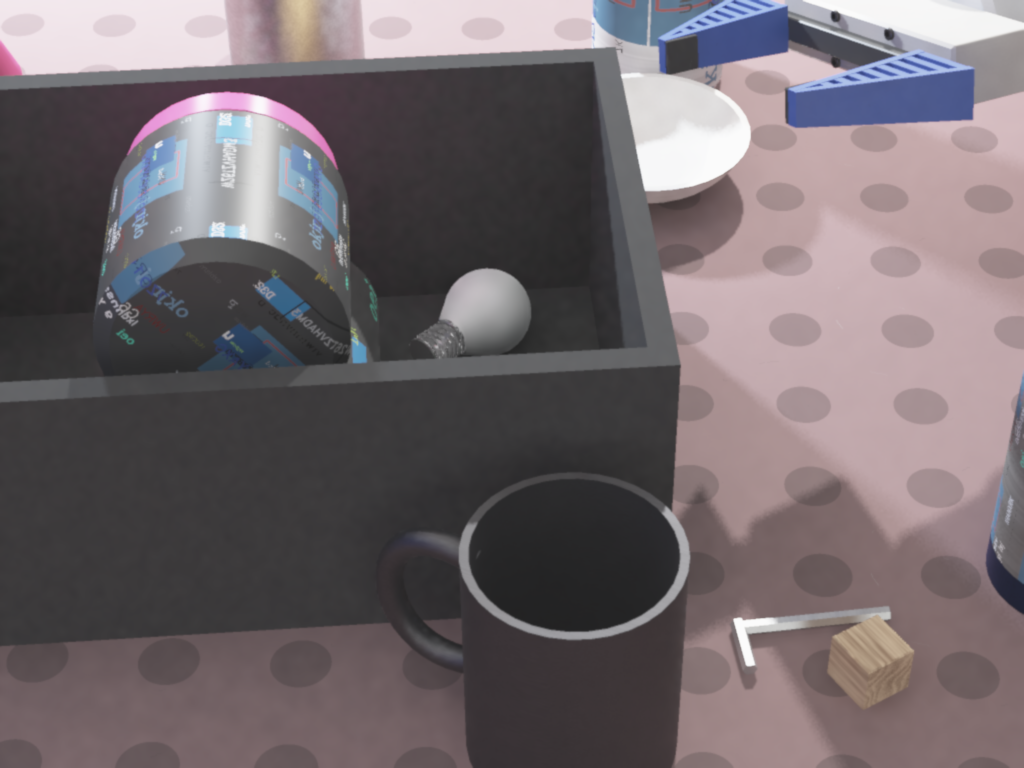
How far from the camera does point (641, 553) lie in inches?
27.74

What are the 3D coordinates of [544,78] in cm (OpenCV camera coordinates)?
(1.3, -12.5, 84.3)

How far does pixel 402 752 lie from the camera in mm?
726

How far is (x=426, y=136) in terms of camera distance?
85.7 centimetres

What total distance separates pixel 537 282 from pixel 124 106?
0.645ft

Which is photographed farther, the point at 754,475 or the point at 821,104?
the point at 754,475

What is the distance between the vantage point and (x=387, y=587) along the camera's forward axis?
0.714 meters

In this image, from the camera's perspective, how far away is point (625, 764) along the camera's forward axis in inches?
27.09

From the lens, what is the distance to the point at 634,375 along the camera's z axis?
699mm

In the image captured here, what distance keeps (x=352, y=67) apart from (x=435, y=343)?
0.384 feet

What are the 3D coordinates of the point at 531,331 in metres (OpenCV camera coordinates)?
(0.008, -0.023, 0.893)

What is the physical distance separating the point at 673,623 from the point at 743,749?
3.45 inches

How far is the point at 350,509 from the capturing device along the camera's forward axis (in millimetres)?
731

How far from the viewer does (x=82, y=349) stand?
34.93 inches

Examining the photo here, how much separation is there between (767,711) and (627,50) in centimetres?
38.8

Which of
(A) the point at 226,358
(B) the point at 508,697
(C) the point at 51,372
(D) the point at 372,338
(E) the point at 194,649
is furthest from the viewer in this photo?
(C) the point at 51,372

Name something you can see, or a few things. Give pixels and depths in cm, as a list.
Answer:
- jar [225, 244]: 69.1 cm
- hex key [794, 624]: 76.4 cm

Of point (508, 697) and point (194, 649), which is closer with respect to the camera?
point (508, 697)
